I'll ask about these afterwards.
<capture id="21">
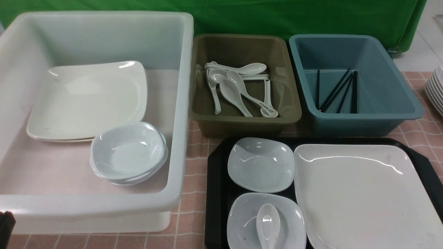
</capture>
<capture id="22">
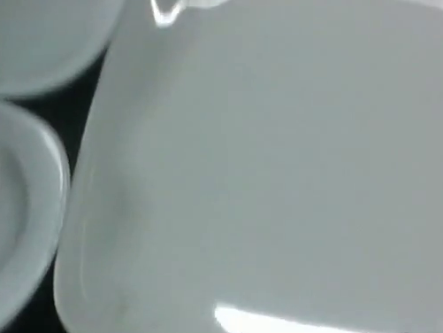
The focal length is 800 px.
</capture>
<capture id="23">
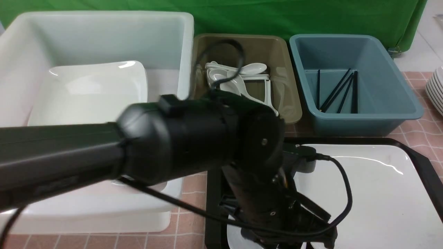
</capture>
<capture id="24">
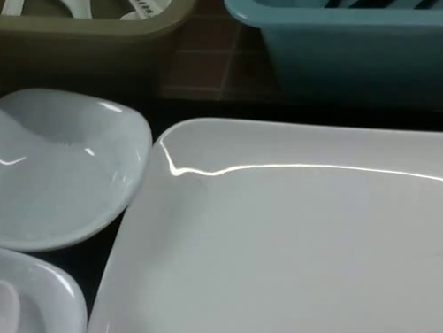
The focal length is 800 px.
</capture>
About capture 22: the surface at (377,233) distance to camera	41.5 centimeters
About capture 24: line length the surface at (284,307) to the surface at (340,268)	4.0 centimeters
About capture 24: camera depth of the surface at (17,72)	54.8 centimeters
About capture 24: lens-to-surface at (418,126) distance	52.7 centimeters
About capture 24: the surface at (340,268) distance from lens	45.8 centimeters
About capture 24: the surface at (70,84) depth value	55.6 centimeters
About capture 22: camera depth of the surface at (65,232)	41.9 centimeters
